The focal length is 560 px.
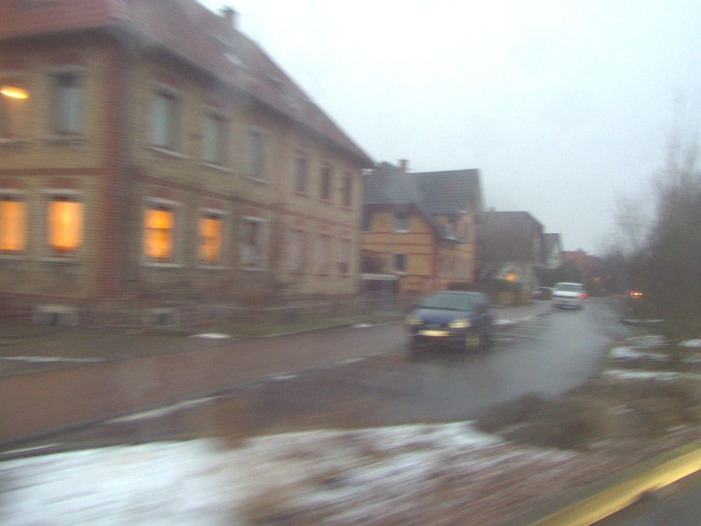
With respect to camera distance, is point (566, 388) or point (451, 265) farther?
point (451, 265)

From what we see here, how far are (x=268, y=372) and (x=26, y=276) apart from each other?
29.4 feet

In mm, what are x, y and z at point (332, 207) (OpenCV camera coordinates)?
(-805, -2328, 24853)

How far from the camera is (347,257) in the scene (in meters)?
26.9

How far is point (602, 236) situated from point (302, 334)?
283 inches

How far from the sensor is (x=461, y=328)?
13449 millimetres

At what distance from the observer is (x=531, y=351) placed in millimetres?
13905

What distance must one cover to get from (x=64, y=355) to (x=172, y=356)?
69.6 inches

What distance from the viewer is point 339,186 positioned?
25.4 metres

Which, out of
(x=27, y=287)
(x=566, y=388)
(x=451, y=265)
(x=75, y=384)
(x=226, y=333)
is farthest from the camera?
(x=451, y=265)

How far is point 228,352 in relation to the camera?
1077 centimetres

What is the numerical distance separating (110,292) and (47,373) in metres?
6.11

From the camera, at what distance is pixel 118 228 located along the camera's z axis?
13.8 meters

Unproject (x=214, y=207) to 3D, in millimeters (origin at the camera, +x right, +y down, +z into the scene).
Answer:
(-4196, -1656, 17265)

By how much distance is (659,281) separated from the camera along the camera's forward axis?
37.3 feet

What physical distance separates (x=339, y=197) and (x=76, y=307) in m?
14.0

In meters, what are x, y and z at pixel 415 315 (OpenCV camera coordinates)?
(1.62, 1.27, 14.09)

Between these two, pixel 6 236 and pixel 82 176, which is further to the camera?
pixel 6 236

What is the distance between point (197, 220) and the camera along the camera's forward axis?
54.6ft

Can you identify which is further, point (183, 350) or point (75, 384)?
point (183, 350)

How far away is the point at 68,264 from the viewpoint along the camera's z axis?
13856mm

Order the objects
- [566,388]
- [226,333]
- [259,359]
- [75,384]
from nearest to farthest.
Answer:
[75,384], [566,388], [259,359], [226,333]

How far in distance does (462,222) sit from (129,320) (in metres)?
33.0
